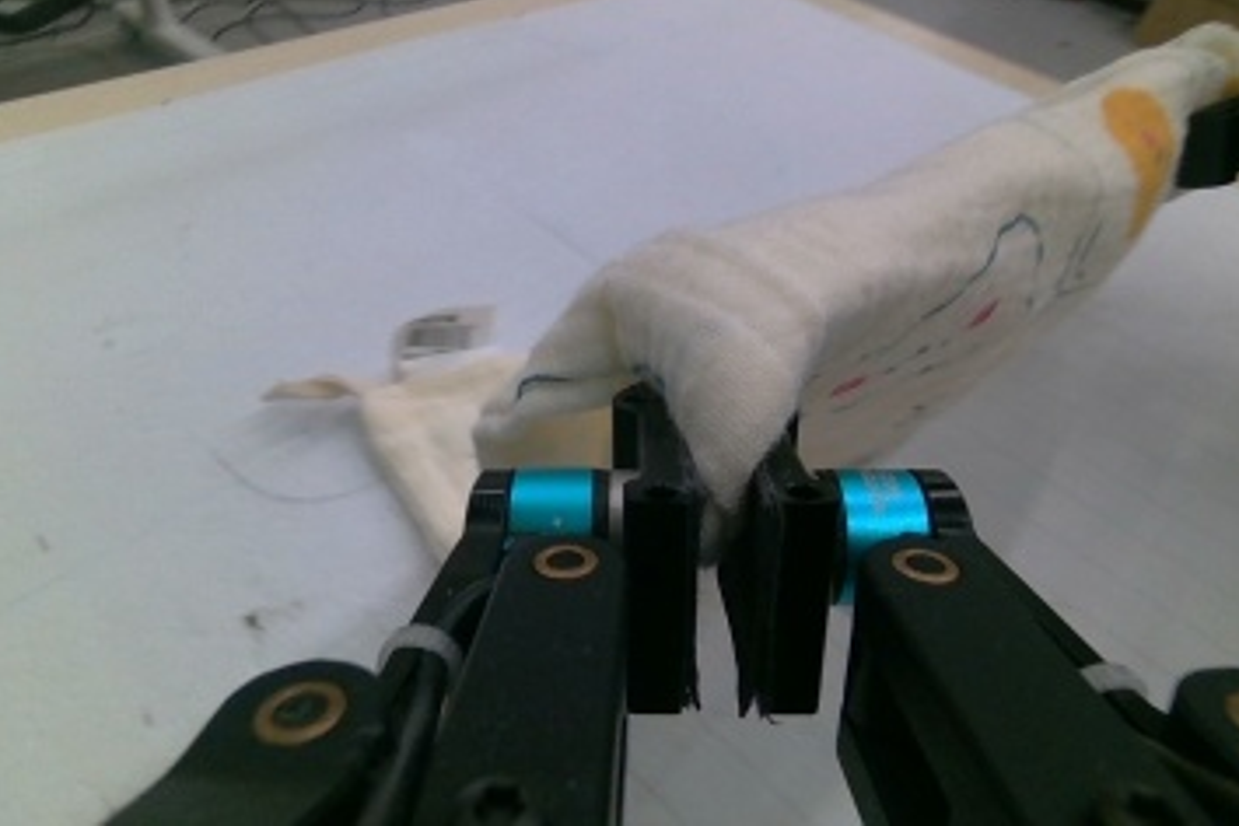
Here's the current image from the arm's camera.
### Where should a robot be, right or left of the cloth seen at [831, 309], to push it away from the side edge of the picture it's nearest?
right

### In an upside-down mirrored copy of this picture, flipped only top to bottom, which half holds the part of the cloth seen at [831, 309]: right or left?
right

